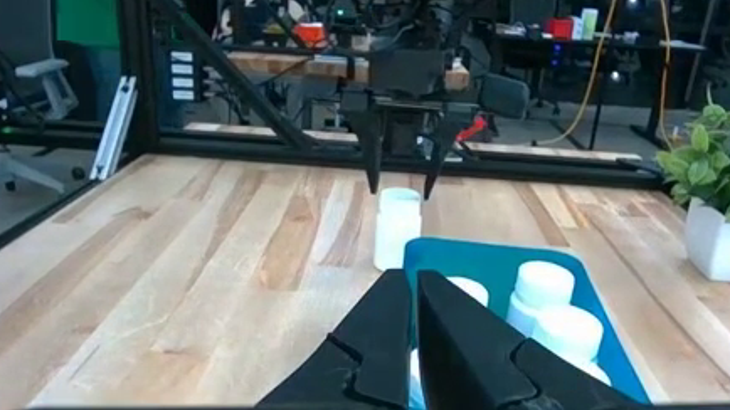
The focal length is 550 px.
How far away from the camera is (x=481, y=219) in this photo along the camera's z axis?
62.2cm

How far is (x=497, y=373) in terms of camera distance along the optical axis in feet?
0.213

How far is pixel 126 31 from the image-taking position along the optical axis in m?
0.711

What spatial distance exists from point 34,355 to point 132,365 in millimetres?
66

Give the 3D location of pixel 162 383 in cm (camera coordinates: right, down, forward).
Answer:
(-12.7, 11.2, 34.4)

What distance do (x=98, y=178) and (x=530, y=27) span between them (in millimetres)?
3827

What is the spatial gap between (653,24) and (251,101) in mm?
4267

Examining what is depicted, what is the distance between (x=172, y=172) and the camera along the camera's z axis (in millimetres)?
717

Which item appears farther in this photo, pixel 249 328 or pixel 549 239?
pixel 549 239

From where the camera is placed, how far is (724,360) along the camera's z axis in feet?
1.303

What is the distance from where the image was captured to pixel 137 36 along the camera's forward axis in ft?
2.343

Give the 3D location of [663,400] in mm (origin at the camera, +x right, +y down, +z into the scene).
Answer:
(195, 128, 352)

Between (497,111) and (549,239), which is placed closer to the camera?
(497,111)

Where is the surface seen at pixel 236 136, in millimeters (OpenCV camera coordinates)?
(-186, -99, 798)

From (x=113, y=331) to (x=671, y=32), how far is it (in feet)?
15.722

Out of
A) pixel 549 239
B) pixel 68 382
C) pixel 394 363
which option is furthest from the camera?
pixel 549 239

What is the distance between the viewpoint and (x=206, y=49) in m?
0.733

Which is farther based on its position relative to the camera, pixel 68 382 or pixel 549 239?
pixel 549 239

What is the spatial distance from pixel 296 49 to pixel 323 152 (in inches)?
43.83

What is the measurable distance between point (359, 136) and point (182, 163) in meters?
0.378

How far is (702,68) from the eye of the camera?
4.196 m

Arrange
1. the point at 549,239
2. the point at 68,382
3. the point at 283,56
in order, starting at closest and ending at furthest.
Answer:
1. the point at 68,382
2. the point at 549,239
3. the point at 283,56

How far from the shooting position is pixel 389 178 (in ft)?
2.412
